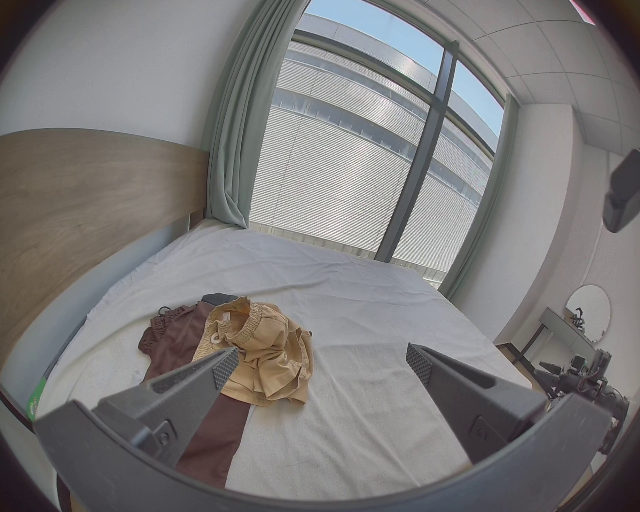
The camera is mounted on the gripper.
The scene depth at pixel 456,321 is 96.6 cm.
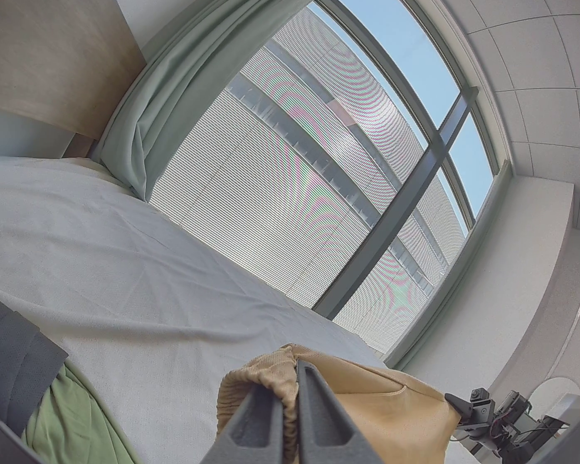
The scene depth at pixel 374,249 is 141.0 cm.
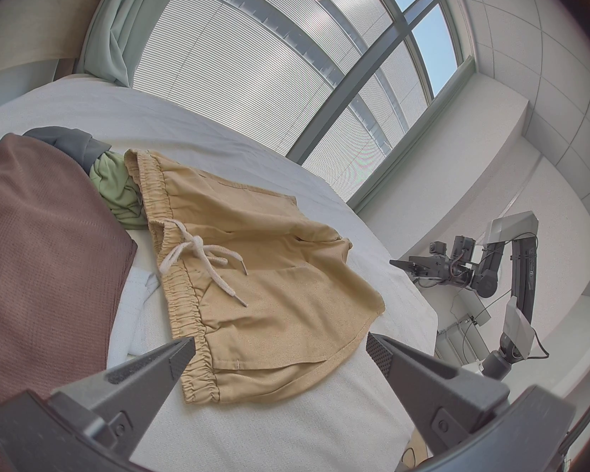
The scene depth at pixel 177,319 is 13.7 cm.
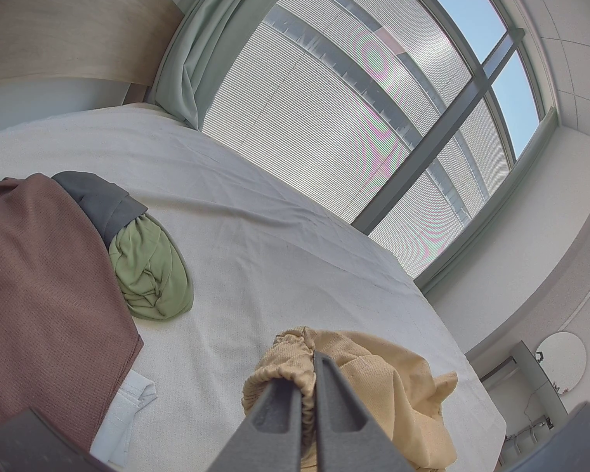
The scene depth at pixel 386,202 is 137.5 cm.
